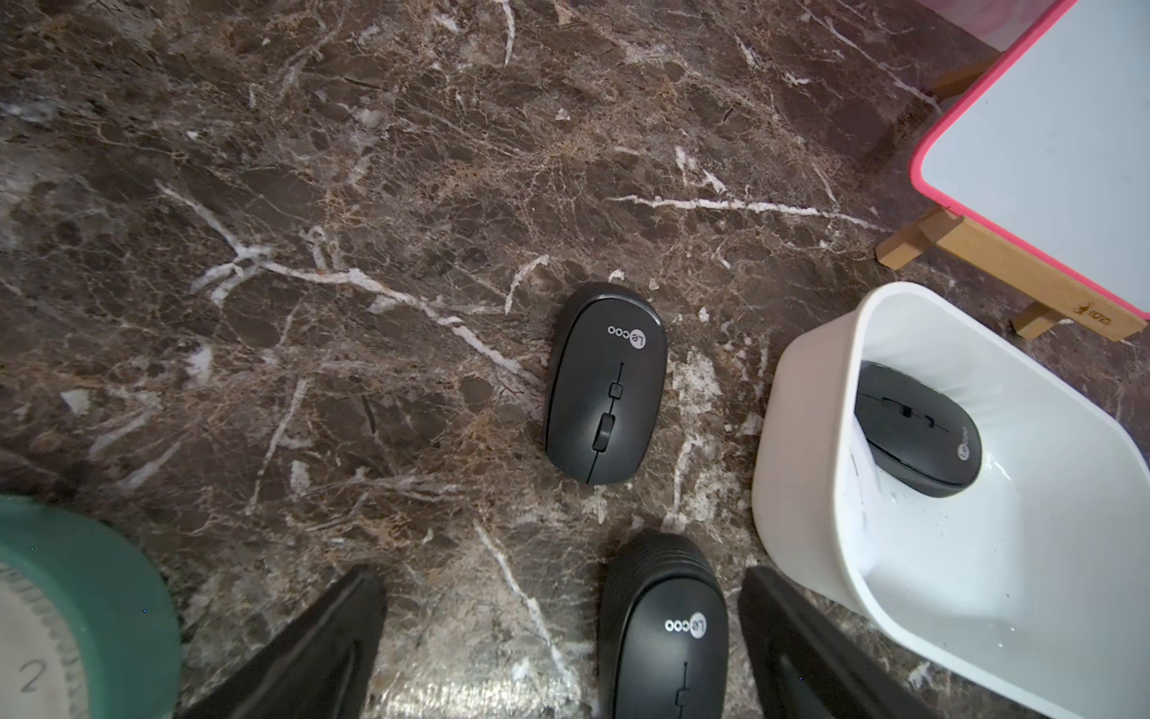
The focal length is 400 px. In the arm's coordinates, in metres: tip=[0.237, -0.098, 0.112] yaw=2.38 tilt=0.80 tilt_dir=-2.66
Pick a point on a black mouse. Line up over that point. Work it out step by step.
Black mouse: at (608, 350)
Where the gripper would land: (494, 535)
Offset right in the image: about 0.046 m
Offset up in the image: about 0.078 m
Image right, in the arm's axes = (cos(yaw), sin(yaw)) = (cos(2.38), sin(2.38)) = (-0.724, 0.690)
Image up, in the arm's axes = (-sin(yaw), cos(yaw)) = (-0.690, -0.724)
Move = offset right * image right + offset up * image up = 0.046 * (-0.724, 0.690) + 0.078 * (-0.690, -0.724) = (-0.087, -0.025) m
Target = tip + move = (0.237, -0.098) + (-0.087, -0.025) = (0.150, -0.123) m
Distance to move = sqrt((-0.087)^2 + (-0.025)^2) = 0.091 m
Lined up before moving (within 0.02 m)? 0.091 >= 0.02, so no
